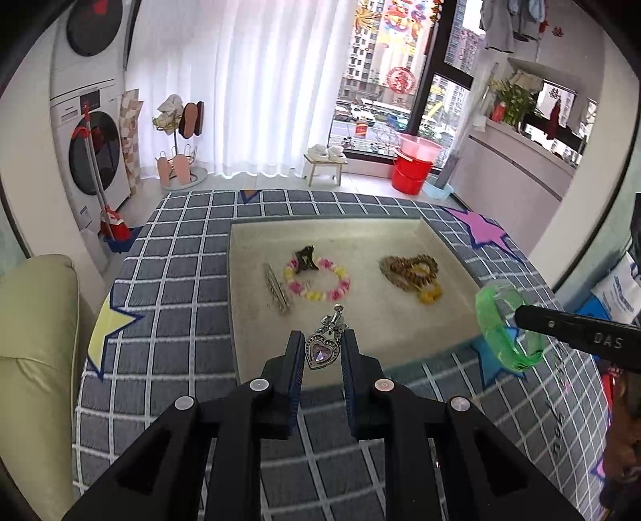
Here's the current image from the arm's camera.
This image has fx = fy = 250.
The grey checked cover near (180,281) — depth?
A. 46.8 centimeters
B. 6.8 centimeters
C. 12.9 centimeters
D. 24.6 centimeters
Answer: D. 24.6 centimeters
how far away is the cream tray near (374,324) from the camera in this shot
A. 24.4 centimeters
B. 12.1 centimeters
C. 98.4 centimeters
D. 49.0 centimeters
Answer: A. 24.4 centimeters
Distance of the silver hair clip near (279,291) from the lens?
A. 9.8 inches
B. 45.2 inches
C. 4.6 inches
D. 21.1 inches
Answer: A. 9.8 inches
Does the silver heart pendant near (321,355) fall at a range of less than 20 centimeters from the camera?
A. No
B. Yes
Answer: B. Yes
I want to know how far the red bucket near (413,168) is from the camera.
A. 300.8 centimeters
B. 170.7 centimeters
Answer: B. 170.7 centimeters
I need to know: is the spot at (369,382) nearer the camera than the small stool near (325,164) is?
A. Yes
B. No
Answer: A. Yes
